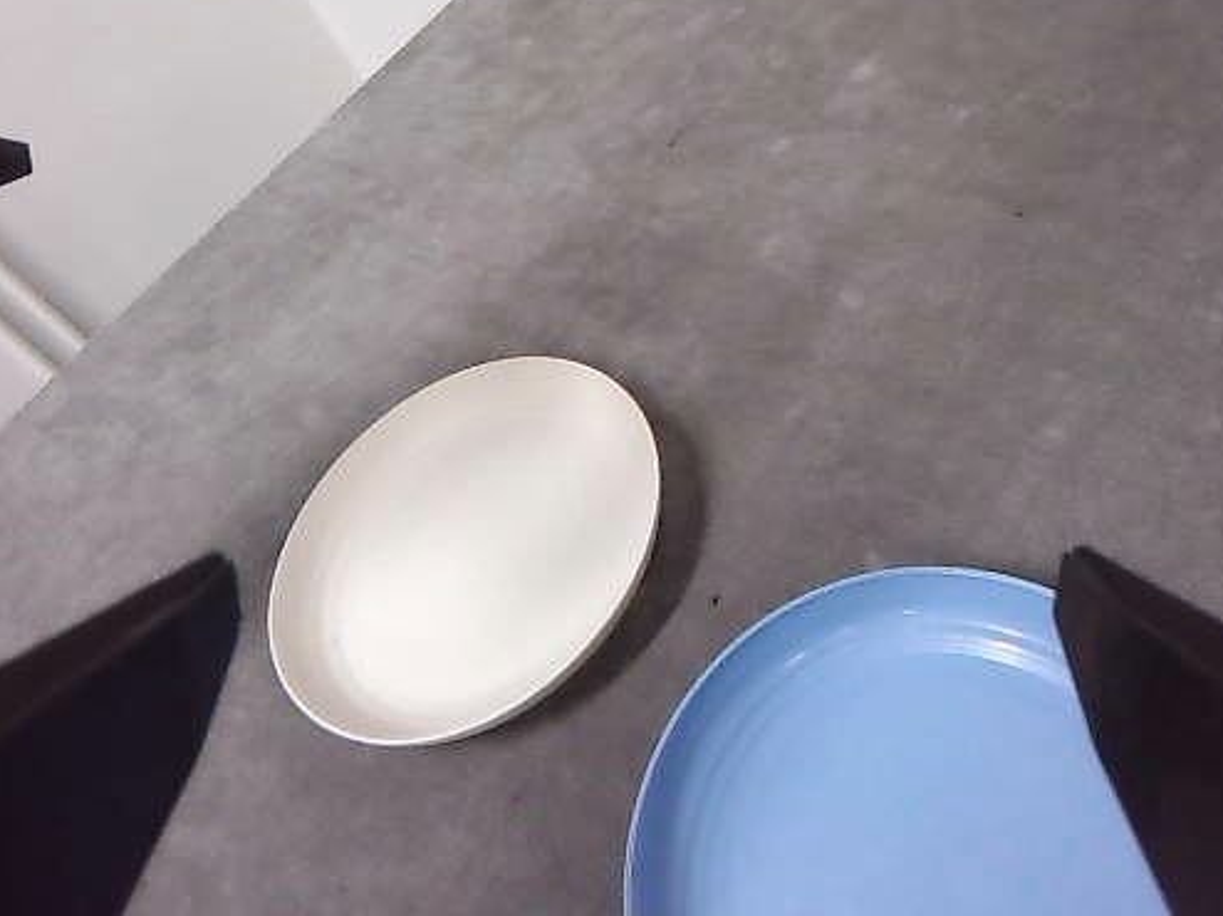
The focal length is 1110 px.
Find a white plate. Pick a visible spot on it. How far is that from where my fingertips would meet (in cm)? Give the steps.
Where the fingertips would meet: at (654, 586), depth ≈ 12.3 cm
White plate: at (474, 548), depth ≈ 53.3 cm
Forward = object depth - fingertip depth = 53.3 - 12.3 = 41.0 cm
Right of the fingertips ≈ -8.3 cm
Down from the fingertips ≈ 8.1 cm
Distance = √(forward² + right² + down²) = √(41.0² + (-8.3)² + 8.1²) = 42.6 cm
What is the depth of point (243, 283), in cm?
77.5
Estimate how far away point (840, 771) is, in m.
0.395
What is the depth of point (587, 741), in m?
0.447
